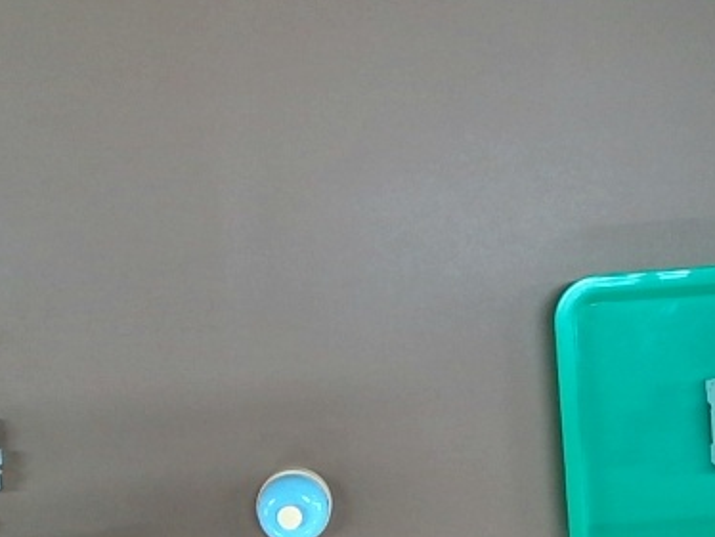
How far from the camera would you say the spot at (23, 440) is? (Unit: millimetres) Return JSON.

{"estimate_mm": 644}

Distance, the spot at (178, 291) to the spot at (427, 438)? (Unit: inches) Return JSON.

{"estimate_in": 9.9}

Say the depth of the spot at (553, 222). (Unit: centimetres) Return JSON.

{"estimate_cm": 63.6}

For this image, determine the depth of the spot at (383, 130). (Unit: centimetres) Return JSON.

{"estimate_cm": 64.4}

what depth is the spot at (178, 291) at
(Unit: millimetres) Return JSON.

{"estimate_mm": 644}

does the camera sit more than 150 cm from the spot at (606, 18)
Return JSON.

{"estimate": false}

